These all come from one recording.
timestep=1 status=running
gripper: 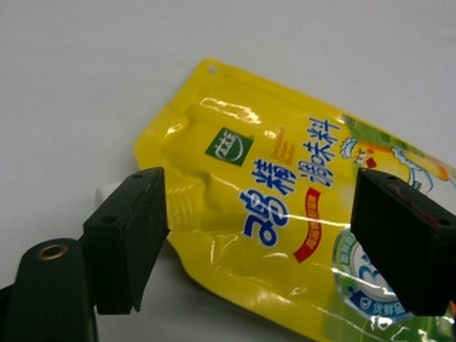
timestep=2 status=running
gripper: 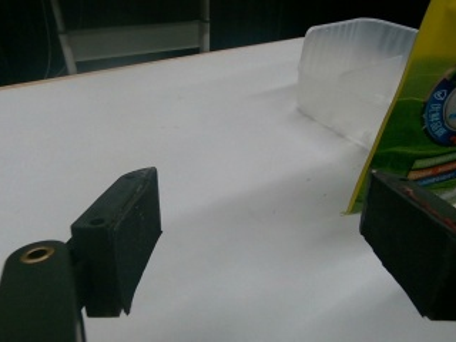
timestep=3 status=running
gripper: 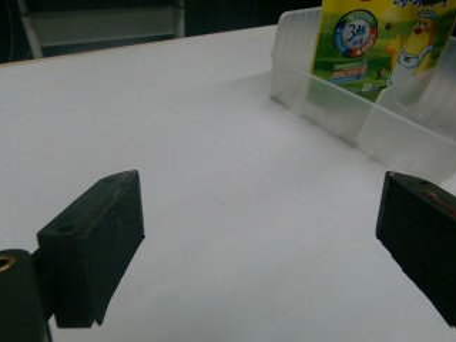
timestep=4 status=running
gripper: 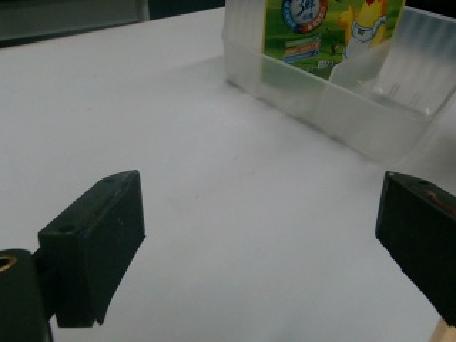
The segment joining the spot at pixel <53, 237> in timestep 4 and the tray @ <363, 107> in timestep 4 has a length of 247 mm.
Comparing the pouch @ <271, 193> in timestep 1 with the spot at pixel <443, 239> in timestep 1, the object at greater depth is the pouch @ <271, 193> in timestep 1.
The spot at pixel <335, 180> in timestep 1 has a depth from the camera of 162 mm.
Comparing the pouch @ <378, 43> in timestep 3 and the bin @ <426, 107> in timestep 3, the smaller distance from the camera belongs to the pouch.
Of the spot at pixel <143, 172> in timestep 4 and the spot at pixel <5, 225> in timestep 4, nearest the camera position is the spot at pixel <5, 225> in timestep 4.
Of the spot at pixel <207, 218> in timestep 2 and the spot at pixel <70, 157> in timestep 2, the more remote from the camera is the spot at pixel <70, 157> in timestep 2.
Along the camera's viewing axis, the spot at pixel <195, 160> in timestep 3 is 277 mm out.
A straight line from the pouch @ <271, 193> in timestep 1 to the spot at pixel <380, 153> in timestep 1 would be 85 mm long.
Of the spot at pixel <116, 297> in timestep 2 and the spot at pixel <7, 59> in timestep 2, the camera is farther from the spot at pixel <7, 59> in timestep 2.
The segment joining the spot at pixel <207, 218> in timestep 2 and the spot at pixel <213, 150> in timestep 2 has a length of 91 mm.
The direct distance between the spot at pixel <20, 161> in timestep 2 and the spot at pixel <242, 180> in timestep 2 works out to 202 mm.
